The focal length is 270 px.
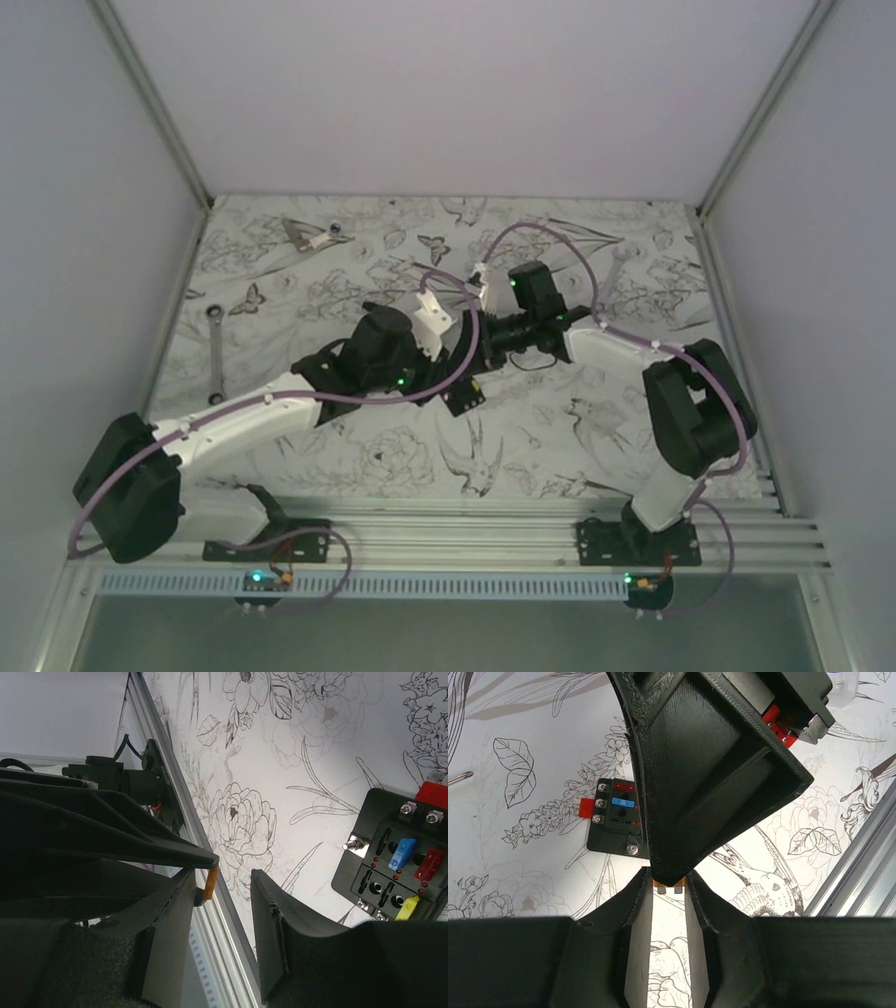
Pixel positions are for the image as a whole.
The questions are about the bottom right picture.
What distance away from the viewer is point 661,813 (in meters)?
0.111

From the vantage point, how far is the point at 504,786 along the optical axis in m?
0.251

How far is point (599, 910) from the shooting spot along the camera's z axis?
0.086 m

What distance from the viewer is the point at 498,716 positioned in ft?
0.831

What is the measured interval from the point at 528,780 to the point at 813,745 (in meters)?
0.306

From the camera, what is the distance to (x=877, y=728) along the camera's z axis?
0.326 meters

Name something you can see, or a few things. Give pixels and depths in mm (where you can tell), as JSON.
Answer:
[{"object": "fuse box", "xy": [612, 819], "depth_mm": 245}, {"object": "tiny orange fuse", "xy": [658, 882]}]

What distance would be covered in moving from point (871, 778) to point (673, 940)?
0.296 m

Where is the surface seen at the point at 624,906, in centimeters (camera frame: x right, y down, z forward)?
(-1.6, 2.1, 8.9)

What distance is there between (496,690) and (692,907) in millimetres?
288

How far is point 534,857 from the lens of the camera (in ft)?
0.826

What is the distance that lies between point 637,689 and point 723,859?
224mm

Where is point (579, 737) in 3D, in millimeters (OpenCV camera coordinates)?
(-90, -101, 265)

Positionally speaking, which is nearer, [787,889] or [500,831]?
[500,831]

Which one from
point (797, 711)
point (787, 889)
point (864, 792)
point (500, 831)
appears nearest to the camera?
point (797, 711)

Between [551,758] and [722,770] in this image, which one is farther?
[551,758]

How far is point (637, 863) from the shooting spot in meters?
0.267

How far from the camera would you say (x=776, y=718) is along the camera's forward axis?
10.7cm
